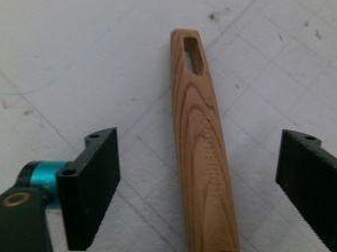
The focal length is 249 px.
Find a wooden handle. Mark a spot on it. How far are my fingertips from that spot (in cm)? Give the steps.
Where the fingertips would meet: pixel (197, 146), depth ≈ 11.2 cm
Wooden handle: pixel (205, 162), depth ≈ 10.3 cm
Forward = object depth - fingertip depth = 10.3 - 11.2 = -0.9 cm
Right of the fingertips ≈ 0.3 cm
Down from the fingertips ≈ 0.6 cm
Total distance = sqrt(forward^2 + right^2 + down^2) = sqrt((-0.9)^2 + 0.3^2 + 0.6^2) = 1.1 cm
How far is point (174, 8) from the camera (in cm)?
14.2
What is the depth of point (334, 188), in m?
0.068
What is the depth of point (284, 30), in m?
0.137
